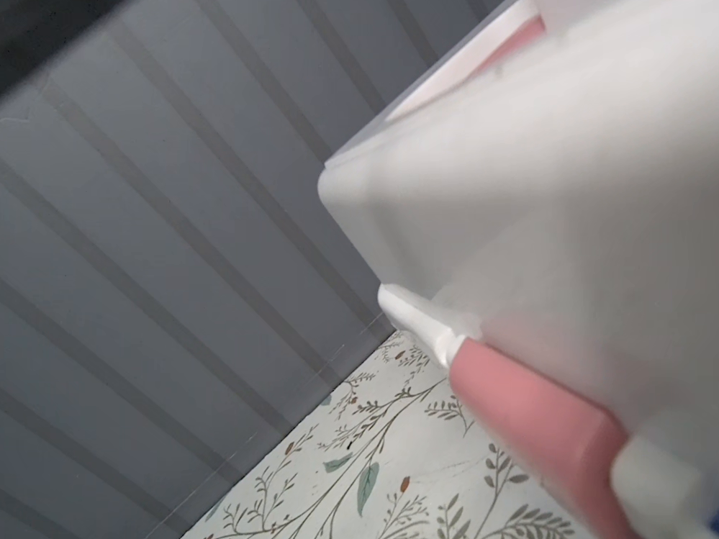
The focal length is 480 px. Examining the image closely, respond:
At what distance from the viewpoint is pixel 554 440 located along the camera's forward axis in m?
0.066

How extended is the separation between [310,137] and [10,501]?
0.340 m

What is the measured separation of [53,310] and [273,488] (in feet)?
0.652

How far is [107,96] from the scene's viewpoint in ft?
1.263

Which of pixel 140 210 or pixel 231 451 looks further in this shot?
pixel 231 451

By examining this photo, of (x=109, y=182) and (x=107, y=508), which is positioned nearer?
(x=109, y=182)

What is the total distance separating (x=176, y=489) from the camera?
43.0 cm

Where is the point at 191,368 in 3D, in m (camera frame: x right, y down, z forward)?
(-0.127, 0.076, 0.417)

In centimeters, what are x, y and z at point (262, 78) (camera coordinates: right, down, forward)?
(-6.4, -12.7, 39.6)

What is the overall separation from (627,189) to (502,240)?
0.026 metres

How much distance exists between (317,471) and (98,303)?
8.16 inches

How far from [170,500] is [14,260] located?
0.202m

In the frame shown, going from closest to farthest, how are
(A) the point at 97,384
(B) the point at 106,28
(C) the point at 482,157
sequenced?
(C) the point at 482,157 → (B) the point at 106,28 → (A) the point at 97,384

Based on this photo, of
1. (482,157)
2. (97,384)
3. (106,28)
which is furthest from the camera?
(97,384)

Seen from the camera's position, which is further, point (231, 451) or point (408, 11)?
point (231, 451)

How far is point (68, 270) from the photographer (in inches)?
15.59

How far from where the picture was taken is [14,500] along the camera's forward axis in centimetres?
41.3

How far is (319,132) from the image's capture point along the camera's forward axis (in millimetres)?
406

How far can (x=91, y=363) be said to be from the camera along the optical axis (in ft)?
1.335

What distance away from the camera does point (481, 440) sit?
0.693 ft

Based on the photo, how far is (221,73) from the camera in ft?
1.285

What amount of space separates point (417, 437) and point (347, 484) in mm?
49

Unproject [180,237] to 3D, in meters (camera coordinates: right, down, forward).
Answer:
(-0.126, -0.019, 0.403)
